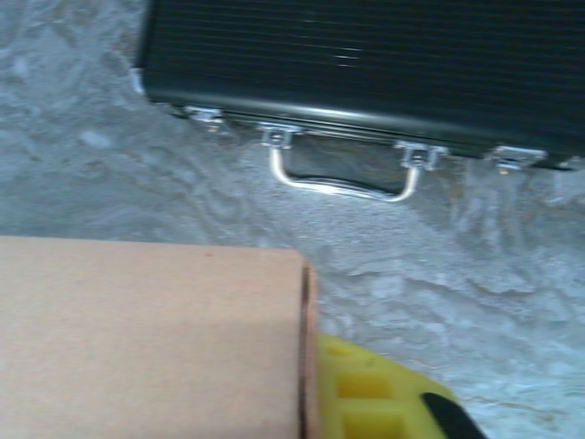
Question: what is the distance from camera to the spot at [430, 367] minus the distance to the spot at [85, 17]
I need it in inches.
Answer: -3.0

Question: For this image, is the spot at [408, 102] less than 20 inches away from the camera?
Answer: yes

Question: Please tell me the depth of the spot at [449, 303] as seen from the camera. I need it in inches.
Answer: 9.6

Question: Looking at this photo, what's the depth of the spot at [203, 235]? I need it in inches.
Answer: 11.2

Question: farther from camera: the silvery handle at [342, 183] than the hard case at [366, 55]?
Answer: yes

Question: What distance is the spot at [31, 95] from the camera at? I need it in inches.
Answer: 12.9

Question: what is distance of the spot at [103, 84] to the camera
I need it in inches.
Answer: 12.3

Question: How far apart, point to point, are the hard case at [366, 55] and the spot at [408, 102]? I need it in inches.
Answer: 1.5

